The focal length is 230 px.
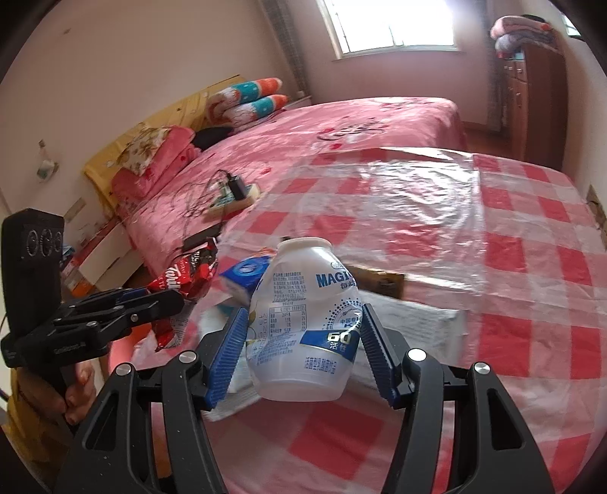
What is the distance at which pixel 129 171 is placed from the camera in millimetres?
1240

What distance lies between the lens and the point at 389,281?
197 millimetres

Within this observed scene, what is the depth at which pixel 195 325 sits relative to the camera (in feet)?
0.845

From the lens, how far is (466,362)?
138 millimetres

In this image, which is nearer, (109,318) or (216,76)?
(109,318)

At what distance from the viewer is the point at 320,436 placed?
137mm

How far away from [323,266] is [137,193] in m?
1.672

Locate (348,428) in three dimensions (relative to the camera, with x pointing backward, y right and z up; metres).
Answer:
(-0.137, 0.032, -0.132)

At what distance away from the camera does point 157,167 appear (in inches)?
51.05

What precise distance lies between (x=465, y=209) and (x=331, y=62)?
9.474 feet

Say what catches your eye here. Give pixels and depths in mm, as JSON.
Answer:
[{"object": "dented white bottle", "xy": [304, 323], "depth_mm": 108}, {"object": "blue packet", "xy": [246, 272], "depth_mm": 237}]

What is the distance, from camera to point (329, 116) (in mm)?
1235

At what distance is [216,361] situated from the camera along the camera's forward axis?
2.98 inches

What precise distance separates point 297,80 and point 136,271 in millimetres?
2837

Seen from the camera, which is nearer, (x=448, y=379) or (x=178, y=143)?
(x=448, y=379)

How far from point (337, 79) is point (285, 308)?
302.5cm

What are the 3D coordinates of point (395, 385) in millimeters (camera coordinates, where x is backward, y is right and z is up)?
(-65, 30, -45)

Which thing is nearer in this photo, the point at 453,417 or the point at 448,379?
the point at 448,379
